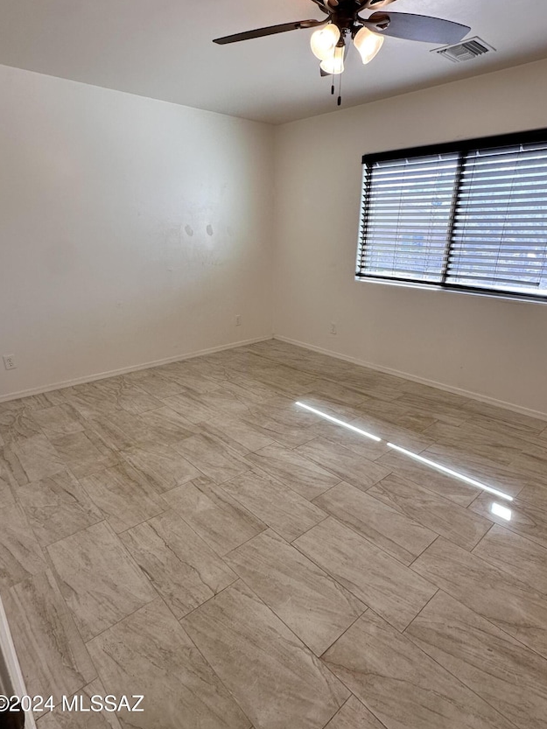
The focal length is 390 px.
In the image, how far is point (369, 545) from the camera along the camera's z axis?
1790mm

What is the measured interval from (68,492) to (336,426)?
5.83ft

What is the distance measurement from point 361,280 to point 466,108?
1596 millimetres

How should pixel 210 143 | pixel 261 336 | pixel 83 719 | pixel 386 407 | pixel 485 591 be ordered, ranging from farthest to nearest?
pixel 261 336 → pixel 210 143 → pixel 386 407 → pixel 485 591 → pixel 83 719

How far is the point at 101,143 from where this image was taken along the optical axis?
10.6 ft

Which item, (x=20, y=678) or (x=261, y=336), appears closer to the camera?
(x=20, y=678)

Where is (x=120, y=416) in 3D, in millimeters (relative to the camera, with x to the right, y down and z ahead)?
(-1184, 399, 2975)

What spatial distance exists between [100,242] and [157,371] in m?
1.31

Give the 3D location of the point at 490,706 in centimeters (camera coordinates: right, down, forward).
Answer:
(67, 105, 119)

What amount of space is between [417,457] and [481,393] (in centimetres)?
122

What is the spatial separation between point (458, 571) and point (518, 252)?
2.39 m

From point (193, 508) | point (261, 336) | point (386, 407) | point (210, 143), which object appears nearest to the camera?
point (193, 508)

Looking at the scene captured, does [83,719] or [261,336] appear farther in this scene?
[261,336]

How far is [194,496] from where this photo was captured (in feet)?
6.85

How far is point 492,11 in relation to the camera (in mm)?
1961

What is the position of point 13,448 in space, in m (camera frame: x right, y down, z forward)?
(-1.71, 0.55, 2.53)

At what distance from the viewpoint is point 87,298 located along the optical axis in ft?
11.4

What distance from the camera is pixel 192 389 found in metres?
3.51

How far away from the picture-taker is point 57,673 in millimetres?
1253

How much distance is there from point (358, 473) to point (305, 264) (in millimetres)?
2805

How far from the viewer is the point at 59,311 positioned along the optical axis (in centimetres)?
334

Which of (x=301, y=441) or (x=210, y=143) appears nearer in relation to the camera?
(x=301, y=441)

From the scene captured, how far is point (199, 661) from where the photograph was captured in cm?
130
